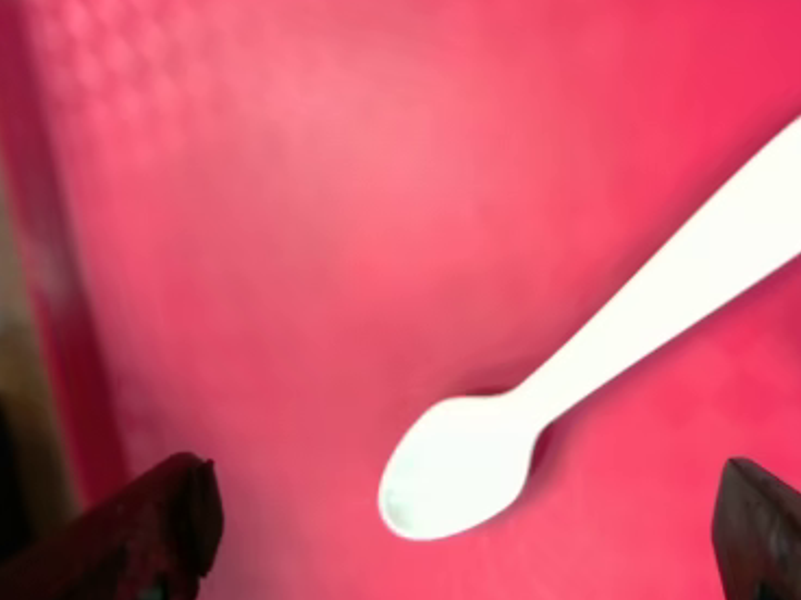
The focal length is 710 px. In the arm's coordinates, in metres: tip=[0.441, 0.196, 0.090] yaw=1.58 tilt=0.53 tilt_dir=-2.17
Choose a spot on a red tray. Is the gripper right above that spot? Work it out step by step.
Red tray: at (390, 68)
Where the gripper would land: (610, 338)
Error right in the picture ≈ -0.067 m
Error up in the picture ≈ 0.067 m
Picture right, in the arm's axes = (cos(yaw), sin(yaw)) = (cos(1.58), sin(1.58)) = (-0.009, 1.000)
Picture up, in the arm's axes = (-sin(yaw), cos(yaw)) = (-1.000, -0.009)
Move = error right × picture right + error up × picture up = -0.067 × (-0.009, 1.000) + 0.067 × (-1.000, -0.009) = (-0.066, -0.068) m
New position = tip + move = (0.441, 0.196) + (-0.066, -0.068) = (0.375, 0.128) m
Distance to move = √((-0.066)² + (-0.068)²) = 0.095 m
Lined up (within 0.02 m)? 0.095 ≥ 0.02, so no
